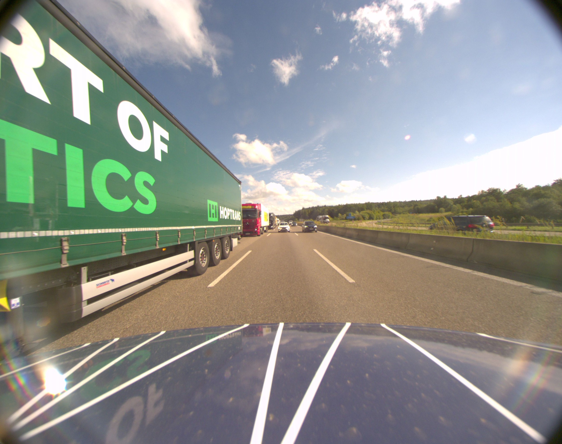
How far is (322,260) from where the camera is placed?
8.37 m

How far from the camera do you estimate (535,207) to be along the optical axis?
76.5 metres

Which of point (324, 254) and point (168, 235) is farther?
point (324, 254)

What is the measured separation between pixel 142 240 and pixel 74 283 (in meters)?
0.98

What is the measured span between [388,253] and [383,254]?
2.52 feet

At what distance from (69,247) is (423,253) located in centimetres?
1125

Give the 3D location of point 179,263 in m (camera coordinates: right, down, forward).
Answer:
(-2.44, 0.95, 4.71)

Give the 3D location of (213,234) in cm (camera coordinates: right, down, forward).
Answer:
(-234, 34, 672)

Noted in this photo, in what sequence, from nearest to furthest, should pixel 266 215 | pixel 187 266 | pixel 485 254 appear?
pixel 187 266 < pixel 485 254 < pixel 266 215

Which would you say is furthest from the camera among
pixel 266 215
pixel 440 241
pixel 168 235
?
pixel 266 215

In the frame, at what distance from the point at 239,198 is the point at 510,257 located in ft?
35.2

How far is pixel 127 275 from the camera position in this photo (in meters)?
3.71

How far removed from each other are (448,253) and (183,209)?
971cm

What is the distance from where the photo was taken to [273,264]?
7810 millimetres

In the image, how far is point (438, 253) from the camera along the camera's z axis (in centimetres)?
830

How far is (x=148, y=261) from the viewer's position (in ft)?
14.2

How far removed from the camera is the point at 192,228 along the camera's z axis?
17.1 ft

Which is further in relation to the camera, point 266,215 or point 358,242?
point 266,215

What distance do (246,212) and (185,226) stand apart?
762 inches

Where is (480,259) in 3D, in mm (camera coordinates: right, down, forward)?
(6623, 1190, 6599)

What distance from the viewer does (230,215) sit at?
9.11 metres

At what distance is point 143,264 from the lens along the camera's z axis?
165 inches

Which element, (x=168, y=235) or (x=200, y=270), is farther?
(x=200, y=270)
